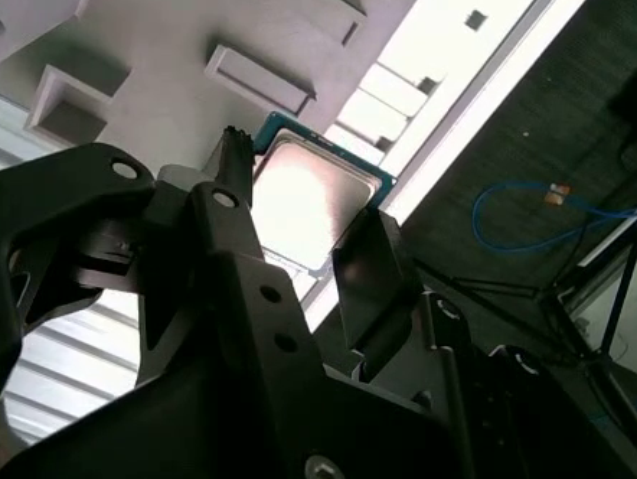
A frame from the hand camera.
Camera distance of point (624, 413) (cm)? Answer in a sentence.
The distance between the lens and point (624, 413) is 106.4 cm.
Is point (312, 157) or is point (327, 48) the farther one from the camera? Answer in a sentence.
Of the two, point (312, 157) and point (327, 48), the farther is point (327, 48).
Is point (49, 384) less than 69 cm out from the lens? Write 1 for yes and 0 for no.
1
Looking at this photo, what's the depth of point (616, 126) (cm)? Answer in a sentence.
The camera depth at point (616, 126) is 126.8 cm.
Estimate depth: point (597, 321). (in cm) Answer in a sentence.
The estimated depth of point (597, 321) from the camera is 137.3 cm.
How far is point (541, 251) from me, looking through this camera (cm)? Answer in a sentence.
The z-distance from the camera to point (541, 251) is 143.7 cm.
